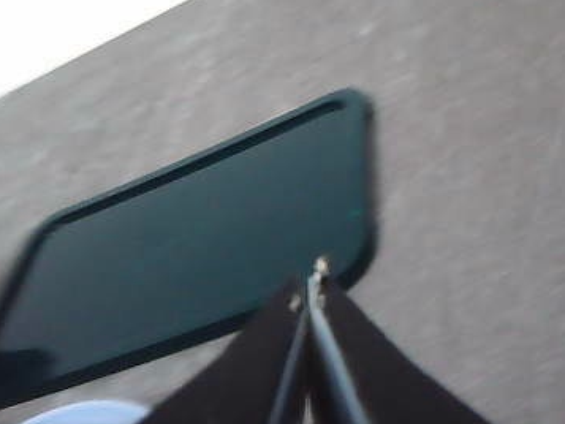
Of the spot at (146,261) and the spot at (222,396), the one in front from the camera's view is the spot at (222,396).
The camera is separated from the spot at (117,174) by 51.9cm.
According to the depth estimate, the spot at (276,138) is 42.4cm from the camera.
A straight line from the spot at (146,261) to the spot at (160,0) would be 45.6cm long.
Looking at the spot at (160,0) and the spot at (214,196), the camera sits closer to the spot at (214,196).
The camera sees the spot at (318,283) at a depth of 12.8cm.
